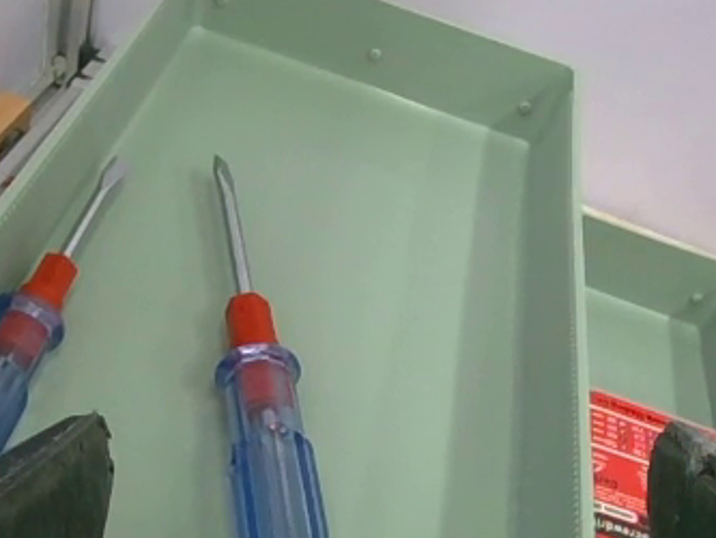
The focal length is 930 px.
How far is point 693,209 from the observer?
2.494 feet

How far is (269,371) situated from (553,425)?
0.273 ft

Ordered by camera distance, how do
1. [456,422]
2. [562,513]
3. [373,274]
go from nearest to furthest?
[562,513] < [456,422] < [373,274]

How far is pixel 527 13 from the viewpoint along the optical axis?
27.17 inches

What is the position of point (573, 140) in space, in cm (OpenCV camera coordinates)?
(8.2, -4.8, 35.7)

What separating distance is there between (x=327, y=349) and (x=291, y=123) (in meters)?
0.122

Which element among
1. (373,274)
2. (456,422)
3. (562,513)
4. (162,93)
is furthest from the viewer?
(162,93)

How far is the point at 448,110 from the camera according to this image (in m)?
0.416

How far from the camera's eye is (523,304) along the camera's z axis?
327mm

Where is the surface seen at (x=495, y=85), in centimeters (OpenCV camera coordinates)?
(6.0, -7.9, 40.7)

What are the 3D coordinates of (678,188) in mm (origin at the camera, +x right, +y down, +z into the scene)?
(259, -64, 750)

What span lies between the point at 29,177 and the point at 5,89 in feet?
1.600

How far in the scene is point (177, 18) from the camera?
0.382m

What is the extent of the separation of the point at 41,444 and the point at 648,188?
0.695m

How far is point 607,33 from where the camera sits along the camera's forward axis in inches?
27.04

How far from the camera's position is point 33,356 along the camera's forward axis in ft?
0.804

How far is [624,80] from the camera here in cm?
70.5

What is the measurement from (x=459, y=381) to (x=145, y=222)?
0.115 meters

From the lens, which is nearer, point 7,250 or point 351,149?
point 7,250

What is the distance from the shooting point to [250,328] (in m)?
0.268

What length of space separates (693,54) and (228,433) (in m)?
0.548

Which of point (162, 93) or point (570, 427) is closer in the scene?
point (570, 427)
